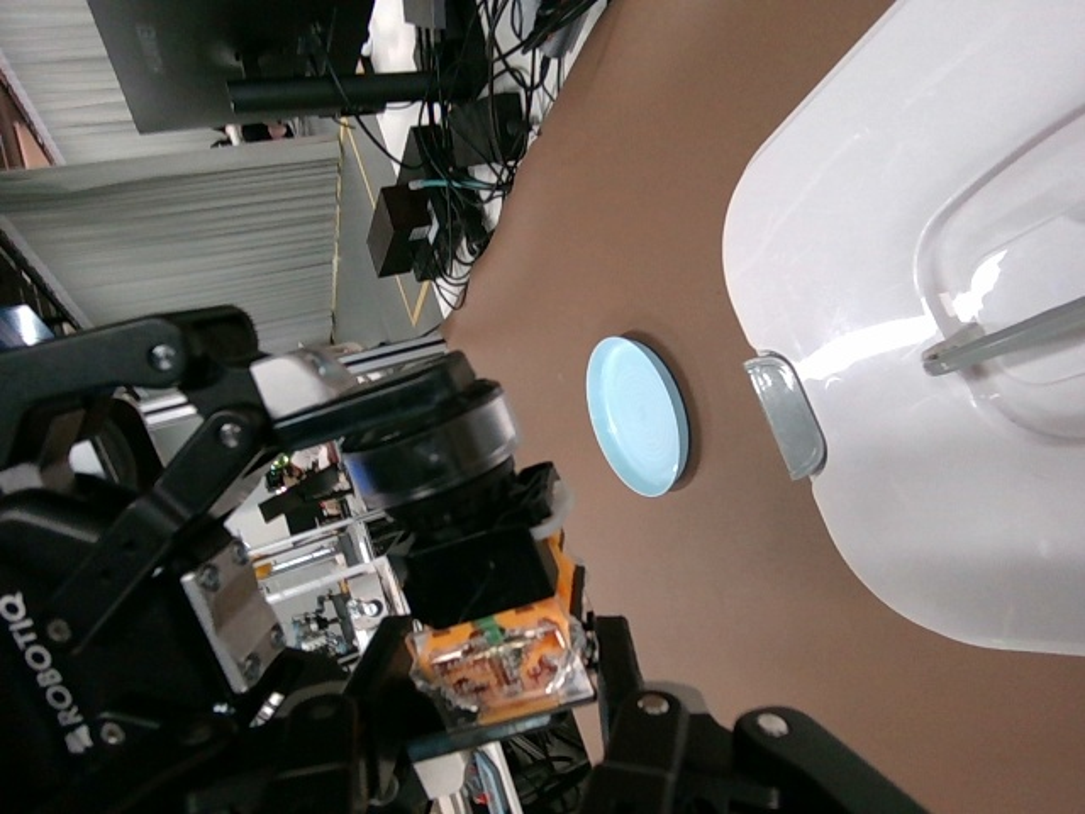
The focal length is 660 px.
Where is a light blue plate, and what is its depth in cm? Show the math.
Pixel: (634, 399)
Edges: (612, 338), (664, 492)
Size in pixels = sqrt((664 - 612)**2 + (492 - 338)**2) = 163 px
True size ~ 18.0 cm
Depth = focal length * true size / size in pixels = 660 * 18.0 / 163 = 72.9 cm
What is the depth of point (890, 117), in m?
0.24
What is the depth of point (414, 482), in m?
0.13
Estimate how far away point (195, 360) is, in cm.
14.0
